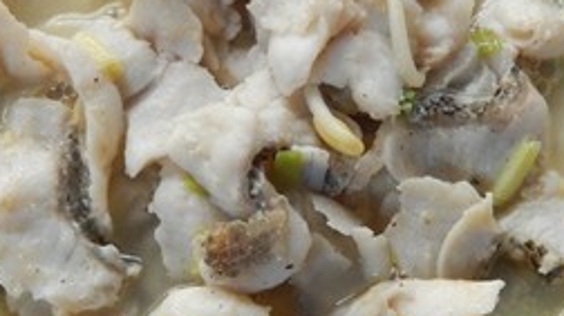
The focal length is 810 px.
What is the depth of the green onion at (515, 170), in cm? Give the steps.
Opposite edges: (536, 140), (494, 207)
True size ≈ 2.2 cm
Apparent size = √((536 - 494)² + (207 - 140)²) = 79 px
Depth = focal length · true size / apparent size = 810 · 2.2 / 79 = 22.6 cm
